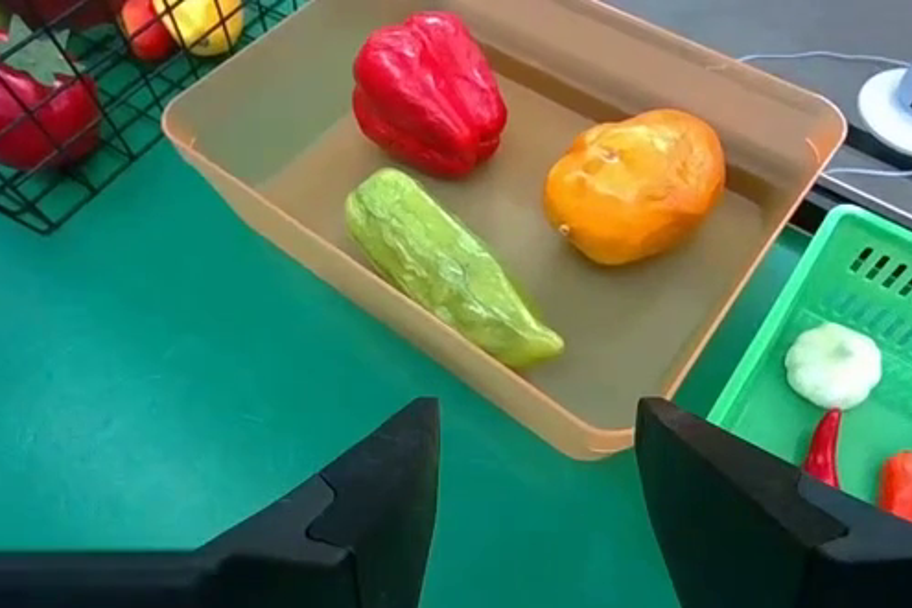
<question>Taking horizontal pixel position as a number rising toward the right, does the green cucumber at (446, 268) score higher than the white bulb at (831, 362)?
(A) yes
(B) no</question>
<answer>B</answer>
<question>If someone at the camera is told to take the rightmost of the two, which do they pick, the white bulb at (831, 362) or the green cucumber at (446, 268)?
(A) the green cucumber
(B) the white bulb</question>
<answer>B</answer>
